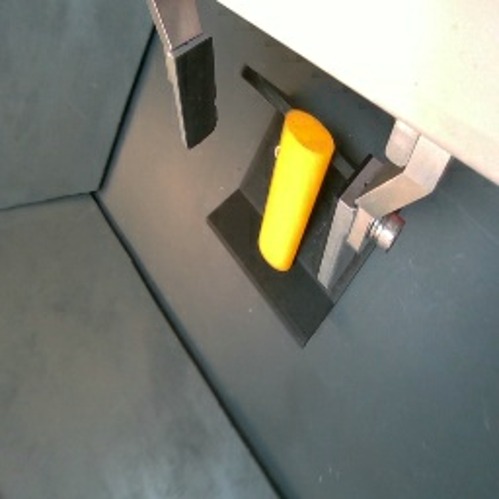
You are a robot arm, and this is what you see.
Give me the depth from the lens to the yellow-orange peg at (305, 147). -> about 17.9 cm
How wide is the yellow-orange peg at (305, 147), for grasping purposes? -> about 3.0 cm
